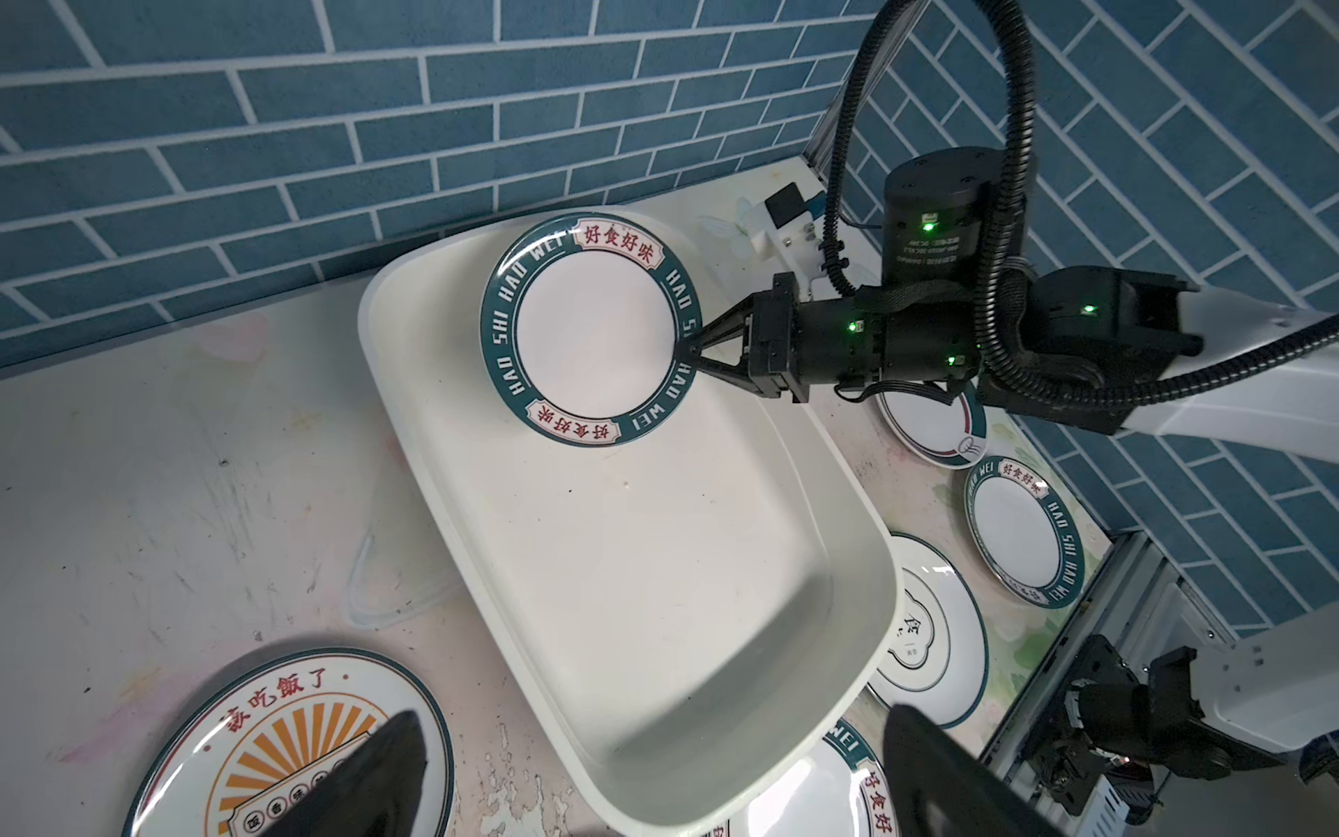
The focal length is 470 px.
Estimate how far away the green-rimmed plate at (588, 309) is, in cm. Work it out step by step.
Real size ≈ 17.2 cm
Opposite edges: (571, 444), (606, 214)
Size in the image = √((606 − 571)² + (444 − 214)²) = 233 px
Depth = focal length × real size ÷ size in the image = 470 × 17.2 ÷ 233 = 34.7 cm
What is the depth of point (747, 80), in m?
0.589
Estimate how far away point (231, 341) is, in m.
0.408
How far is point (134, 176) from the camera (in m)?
0.323
